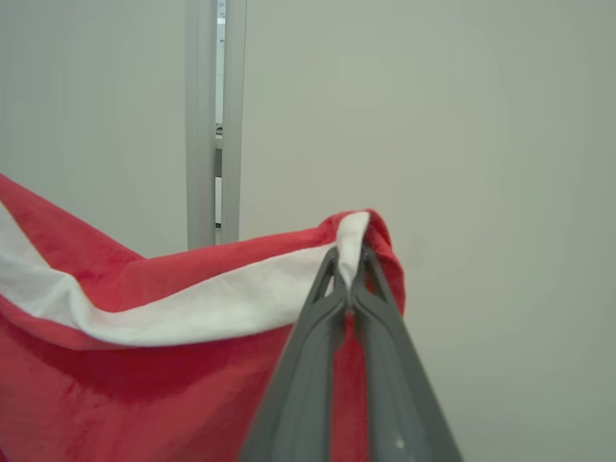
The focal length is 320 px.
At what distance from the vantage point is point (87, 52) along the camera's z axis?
0.47 meters

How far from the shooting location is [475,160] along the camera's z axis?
398 millimetres

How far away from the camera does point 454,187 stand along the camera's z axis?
1.348ft

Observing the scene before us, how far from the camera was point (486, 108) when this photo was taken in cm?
38.3

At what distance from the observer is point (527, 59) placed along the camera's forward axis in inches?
14.20

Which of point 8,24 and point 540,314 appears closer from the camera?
point 540,314

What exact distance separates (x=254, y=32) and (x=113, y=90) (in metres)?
0.23

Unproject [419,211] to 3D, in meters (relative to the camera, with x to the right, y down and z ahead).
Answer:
(0.154, -0.027, 0.427)

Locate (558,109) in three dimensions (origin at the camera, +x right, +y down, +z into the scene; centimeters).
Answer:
(31.4, -15.3, 36.4)

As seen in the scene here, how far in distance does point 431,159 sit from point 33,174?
623 millimetres

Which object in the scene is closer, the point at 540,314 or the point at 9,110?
the point at 540,314

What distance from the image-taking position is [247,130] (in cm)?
45.3

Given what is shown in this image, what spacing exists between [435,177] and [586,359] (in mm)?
352

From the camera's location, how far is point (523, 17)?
35.2 cm

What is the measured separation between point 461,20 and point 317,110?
0.21 metres

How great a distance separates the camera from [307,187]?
0.45m

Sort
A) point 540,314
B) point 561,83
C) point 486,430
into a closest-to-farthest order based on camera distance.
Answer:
point 561,83 < point 540,314 < point 486,430

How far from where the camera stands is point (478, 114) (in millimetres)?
386

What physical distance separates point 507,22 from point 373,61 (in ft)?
0.55

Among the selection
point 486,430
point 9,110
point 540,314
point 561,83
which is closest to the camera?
point 561,83

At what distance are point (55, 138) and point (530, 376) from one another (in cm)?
81.6

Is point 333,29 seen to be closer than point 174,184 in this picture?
Yes

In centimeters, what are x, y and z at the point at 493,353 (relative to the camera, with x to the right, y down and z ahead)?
(27.4, 18.2, 44.5)
